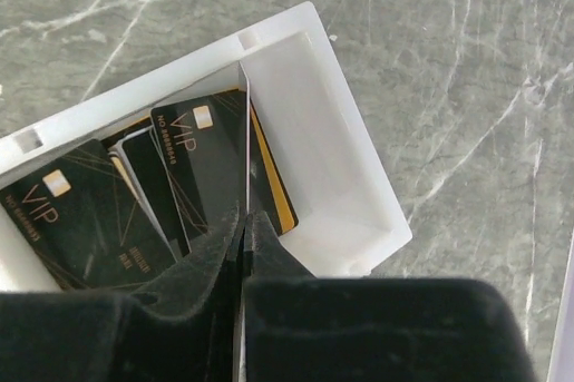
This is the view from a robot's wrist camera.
Question: I'm curious how wide the dark card at (74, 208) is. (in mm)
Answer: 52

Question: what depth is the white plastic tray at (351, 227) at
(in mm)
Answer: 224

